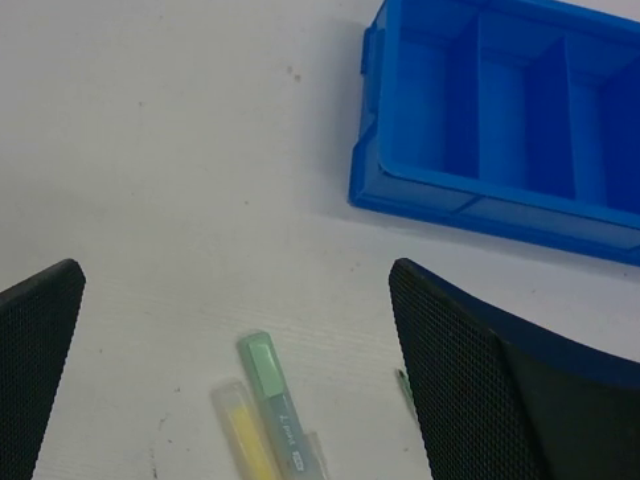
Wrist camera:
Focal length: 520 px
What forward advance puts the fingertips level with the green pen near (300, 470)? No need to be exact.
Approx. 2 centimeters.

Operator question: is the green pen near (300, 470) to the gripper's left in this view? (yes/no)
No

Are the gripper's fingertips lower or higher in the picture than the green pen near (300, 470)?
Higher.

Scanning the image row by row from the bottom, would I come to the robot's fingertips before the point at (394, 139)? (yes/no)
Yes.

